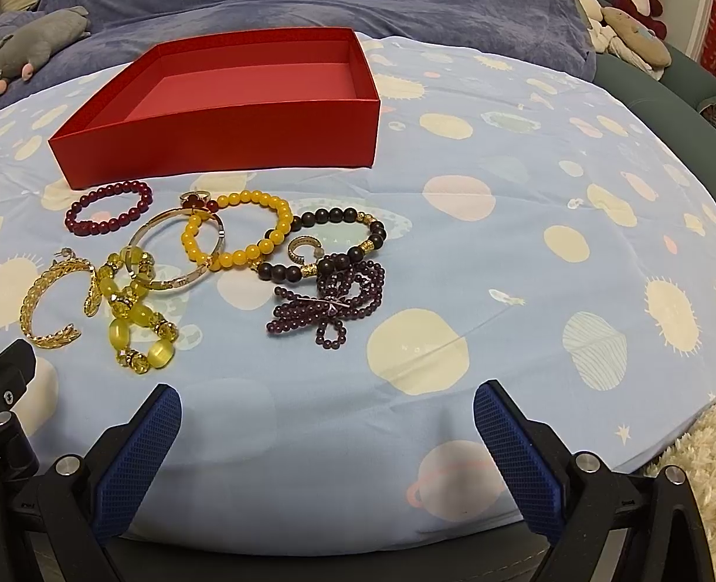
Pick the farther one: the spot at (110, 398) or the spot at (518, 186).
The spot at (518, 186).
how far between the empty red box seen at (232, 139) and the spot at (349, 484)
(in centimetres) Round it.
20cm.
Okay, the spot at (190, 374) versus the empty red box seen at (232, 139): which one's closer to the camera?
The spot at (190, 374).
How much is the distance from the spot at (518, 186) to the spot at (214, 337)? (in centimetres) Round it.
22cm.
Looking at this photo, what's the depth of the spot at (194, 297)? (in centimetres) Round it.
17cm.
